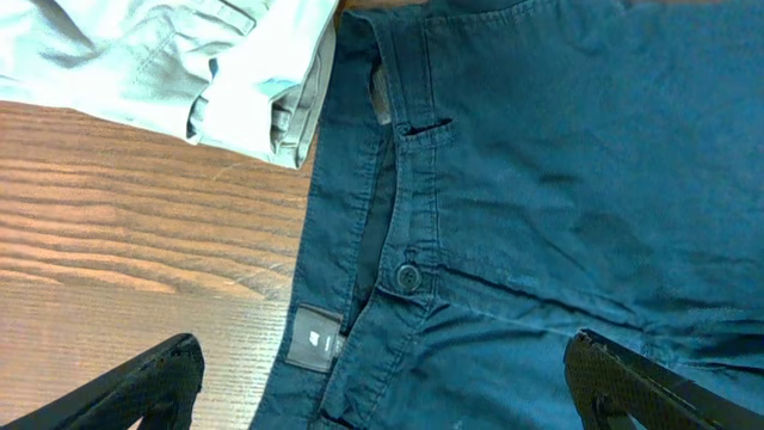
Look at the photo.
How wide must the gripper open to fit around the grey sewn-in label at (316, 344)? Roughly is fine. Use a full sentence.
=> In reality, the grey sewn-in label at (316, 344) is 0.03 meters wide.
